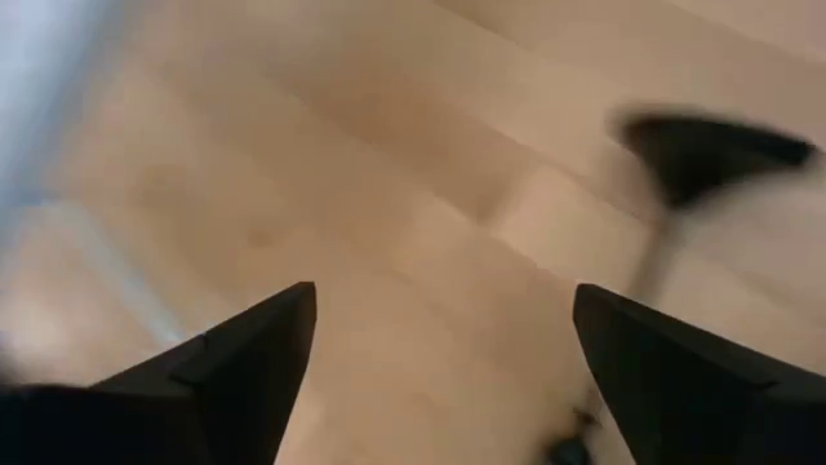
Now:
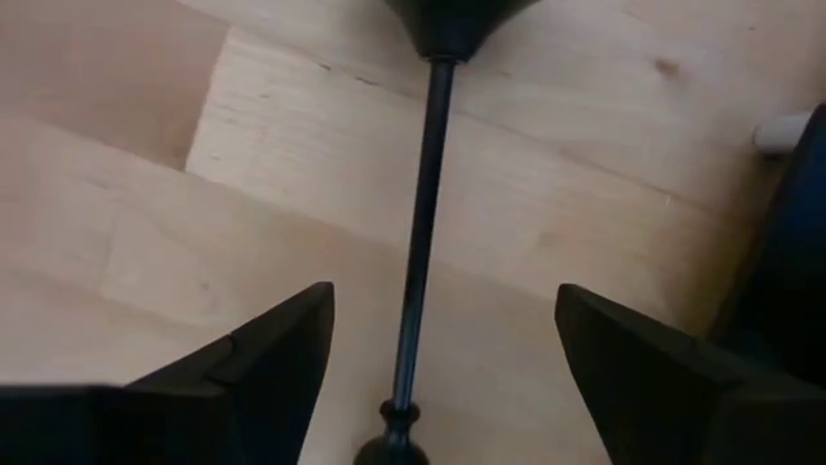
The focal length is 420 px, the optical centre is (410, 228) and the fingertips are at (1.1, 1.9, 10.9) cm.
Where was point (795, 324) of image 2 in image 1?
out of view
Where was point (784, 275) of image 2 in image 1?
out of view
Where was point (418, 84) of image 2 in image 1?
[645, 211]
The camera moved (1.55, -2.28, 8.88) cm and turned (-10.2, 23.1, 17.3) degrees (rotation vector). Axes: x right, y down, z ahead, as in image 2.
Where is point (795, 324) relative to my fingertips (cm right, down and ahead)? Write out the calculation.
In image 1: out of view, so can't triangulate
Estimated depth ≈ 11.5 cm
Right of the camera ≈ 10.7 cm
Down from the camera ≈ 2.7 cm
From the fingertips = (right, down, depth) − fingertips = (10.7, 2.7, 11.5) − (1.1, 1.9, 10.9) = (9.6, 0.8, 0.6) cm
Between the fingers? no
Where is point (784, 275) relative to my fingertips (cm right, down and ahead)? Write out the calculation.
In image 1: out of view, so can't triangulate
Estimated depth ≈ 11.6 cm
Right of the camera = (x − centre x) × depth / focal length = (784 − 410) × 11.6 / 420 = 10.3 cm
Down from the camera = (y − centre y) × depth / focal length = (275 − 228) × 11.6 / 420 = 1.3 cm
From the fingertips = (right, down, depth) − fingertips = (10.3, 1.3, 11.6) − (1.1, 1.9, 10.9) = (9.2, -0.6, 0.7) cm
Between the fingers? no
